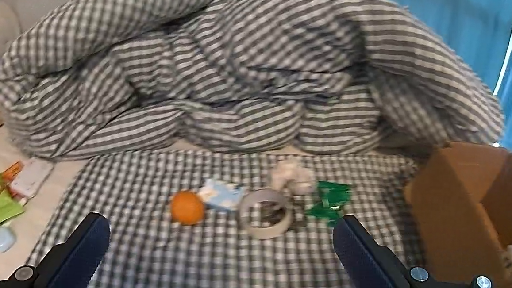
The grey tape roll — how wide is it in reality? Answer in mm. 86
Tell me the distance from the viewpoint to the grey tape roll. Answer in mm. 454
